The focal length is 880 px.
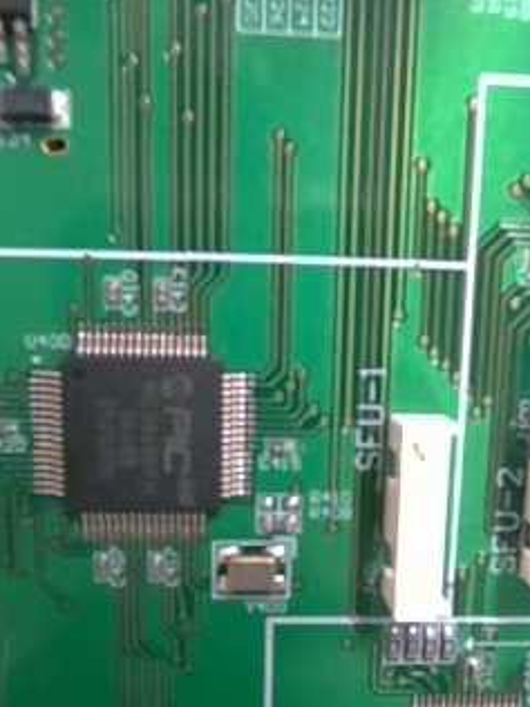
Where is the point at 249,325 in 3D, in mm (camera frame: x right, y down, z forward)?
(-1, -2, 56)

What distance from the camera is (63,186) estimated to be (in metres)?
0.055

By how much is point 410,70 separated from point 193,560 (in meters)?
0.033

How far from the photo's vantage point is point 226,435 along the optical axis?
0.056 metres

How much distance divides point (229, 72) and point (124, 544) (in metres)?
0.030

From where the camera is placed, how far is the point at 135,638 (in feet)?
0.186

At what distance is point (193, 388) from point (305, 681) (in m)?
0.021

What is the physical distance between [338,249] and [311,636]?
0.083 ft

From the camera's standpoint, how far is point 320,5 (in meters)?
0.055

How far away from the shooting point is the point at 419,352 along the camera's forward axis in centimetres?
5.6

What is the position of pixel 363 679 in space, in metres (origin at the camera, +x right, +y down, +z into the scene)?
(0.007, 0.022, 0.057)

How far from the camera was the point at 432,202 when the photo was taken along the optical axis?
5.6 centimetres

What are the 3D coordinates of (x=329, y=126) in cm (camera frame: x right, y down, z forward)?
(0.4, -1.3, 5.5)

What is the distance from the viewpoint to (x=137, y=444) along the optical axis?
0.182 ft

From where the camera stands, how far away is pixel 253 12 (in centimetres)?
5.5

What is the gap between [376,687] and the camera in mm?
57

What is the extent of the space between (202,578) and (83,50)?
3.3 centimetres

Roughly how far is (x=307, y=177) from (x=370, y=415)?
15 millimetres
